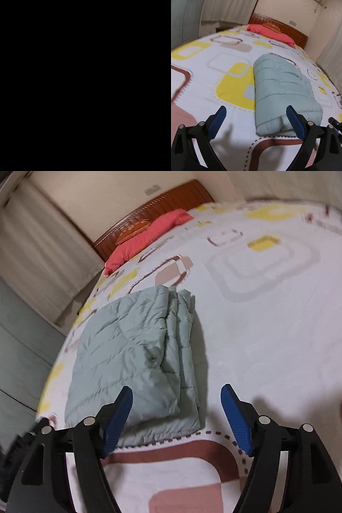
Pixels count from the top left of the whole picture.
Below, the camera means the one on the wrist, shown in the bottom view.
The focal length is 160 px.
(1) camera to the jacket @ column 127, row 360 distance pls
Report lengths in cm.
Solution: Maybe 17.3 centimetres.
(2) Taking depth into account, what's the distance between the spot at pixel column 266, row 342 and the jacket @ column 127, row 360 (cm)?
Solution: Roughly 16.5 centimetres.
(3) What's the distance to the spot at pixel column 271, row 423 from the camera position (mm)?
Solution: I'd estimate 64 millimetres.
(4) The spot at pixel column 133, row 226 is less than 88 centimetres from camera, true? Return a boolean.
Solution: false
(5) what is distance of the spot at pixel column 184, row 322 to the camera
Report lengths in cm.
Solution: It's about 24.0 centimetres away.
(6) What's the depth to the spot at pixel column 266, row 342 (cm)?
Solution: 17.4 centimetres from the camera.
